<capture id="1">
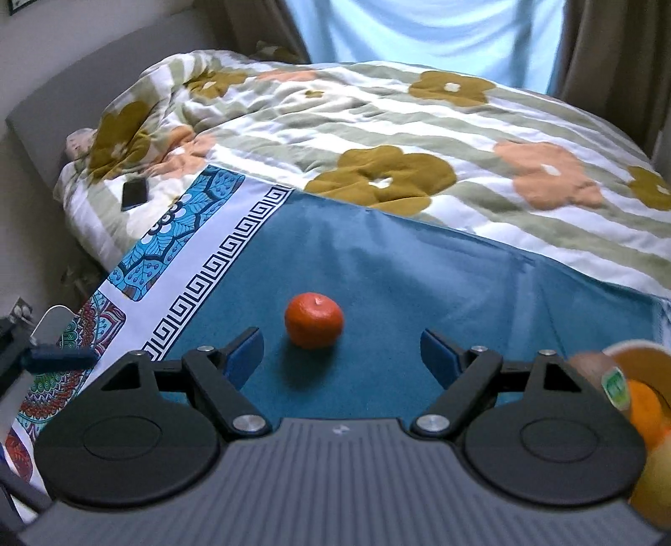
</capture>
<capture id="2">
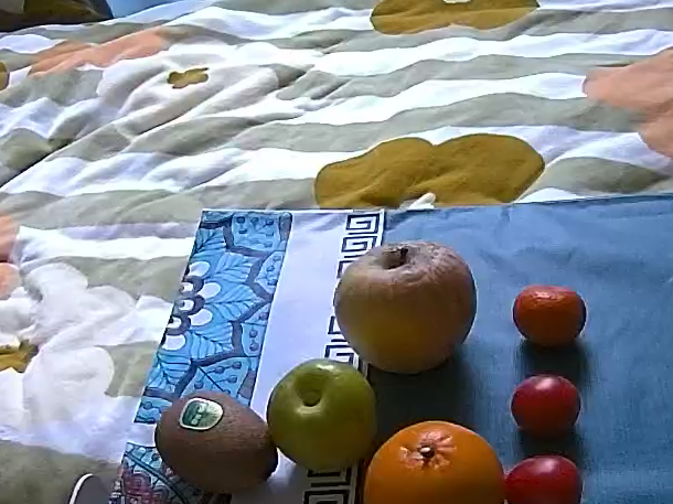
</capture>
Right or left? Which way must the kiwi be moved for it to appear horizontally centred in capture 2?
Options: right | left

right

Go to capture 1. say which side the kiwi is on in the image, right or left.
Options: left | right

right

